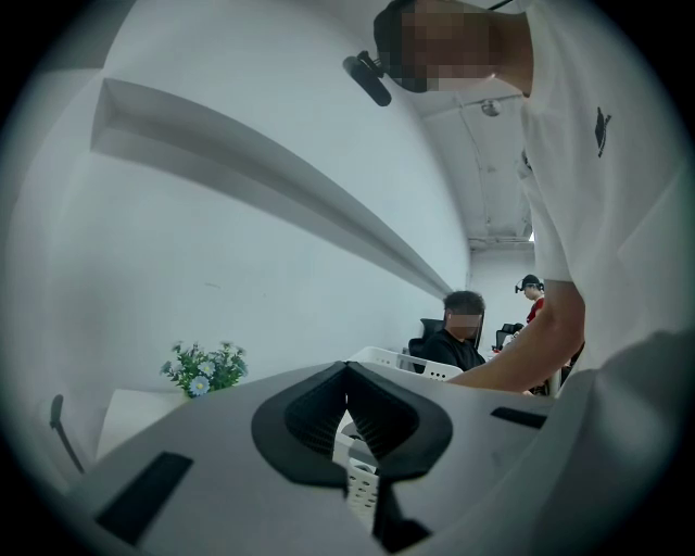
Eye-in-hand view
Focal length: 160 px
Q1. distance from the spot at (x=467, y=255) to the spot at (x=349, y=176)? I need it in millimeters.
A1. Close to 3779 mm.

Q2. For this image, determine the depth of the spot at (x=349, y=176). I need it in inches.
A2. 23.1 in or so.

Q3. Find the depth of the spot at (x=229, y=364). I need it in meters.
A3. 0.299 m from the camera.

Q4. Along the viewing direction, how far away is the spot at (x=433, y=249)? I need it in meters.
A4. It's 1.350 m away.

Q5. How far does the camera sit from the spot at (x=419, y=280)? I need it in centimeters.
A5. It's roughly 153.2 cm from the lens.

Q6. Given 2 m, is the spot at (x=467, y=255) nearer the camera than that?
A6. no

